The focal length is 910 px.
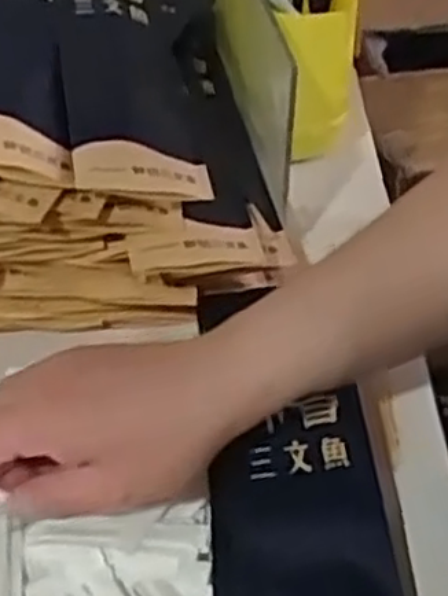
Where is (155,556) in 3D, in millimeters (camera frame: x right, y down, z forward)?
(-33, 127, 446)

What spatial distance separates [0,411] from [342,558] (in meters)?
0.167

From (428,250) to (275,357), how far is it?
0.083 m

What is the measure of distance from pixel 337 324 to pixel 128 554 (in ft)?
0.517

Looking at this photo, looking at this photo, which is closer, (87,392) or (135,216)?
(87,392)

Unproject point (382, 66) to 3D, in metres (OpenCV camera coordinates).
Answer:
(0.186, -0.269, 1.049)

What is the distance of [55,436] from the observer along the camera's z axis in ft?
1.262

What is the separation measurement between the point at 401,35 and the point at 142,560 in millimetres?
788

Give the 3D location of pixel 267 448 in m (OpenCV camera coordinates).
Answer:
(0.022, 0.075, 0.449)

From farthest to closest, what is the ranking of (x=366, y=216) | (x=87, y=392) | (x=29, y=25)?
(x=366, y=216) > (x=29, y=25) > (x=87, y=392)

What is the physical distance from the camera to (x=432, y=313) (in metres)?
0.403

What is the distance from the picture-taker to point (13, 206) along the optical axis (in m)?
0.488

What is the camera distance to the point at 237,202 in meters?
0.706

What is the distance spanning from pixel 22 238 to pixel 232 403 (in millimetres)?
175

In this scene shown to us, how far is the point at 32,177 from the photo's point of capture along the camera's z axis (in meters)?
0.489

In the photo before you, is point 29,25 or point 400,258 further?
point 29,25

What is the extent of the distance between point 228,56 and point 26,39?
0.134 meters

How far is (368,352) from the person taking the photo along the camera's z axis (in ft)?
1.337

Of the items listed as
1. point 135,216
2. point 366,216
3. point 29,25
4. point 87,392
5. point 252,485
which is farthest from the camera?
point 366,216

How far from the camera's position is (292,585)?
0.406 m

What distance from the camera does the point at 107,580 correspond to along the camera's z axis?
0.445 metres

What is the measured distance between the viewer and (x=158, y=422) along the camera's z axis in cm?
38.4

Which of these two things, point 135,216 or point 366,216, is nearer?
point 135,216
